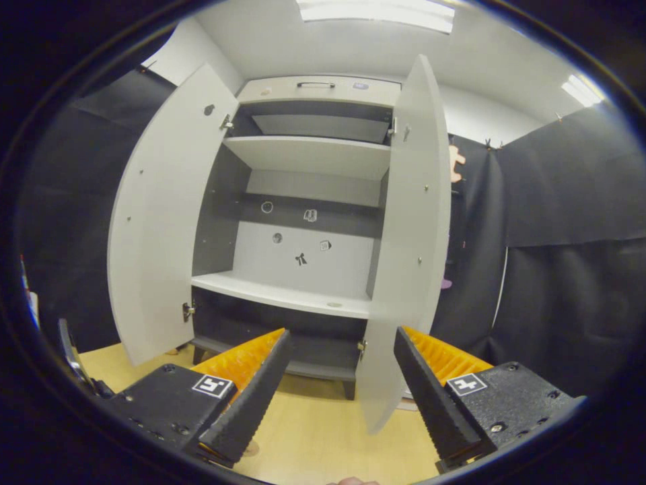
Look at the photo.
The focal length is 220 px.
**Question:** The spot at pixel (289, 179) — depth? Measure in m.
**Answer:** 0.750

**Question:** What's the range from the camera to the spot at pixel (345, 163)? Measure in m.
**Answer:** 0.597

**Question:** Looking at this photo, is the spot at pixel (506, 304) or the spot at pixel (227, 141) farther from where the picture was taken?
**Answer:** spot at pixel (506, 304)

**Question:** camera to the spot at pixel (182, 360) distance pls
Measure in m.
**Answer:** 0.457

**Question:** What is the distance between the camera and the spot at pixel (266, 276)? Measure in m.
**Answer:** 0.750

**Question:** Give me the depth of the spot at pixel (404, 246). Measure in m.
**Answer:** 0.282

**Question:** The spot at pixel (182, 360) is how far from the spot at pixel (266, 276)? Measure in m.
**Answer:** 0.456

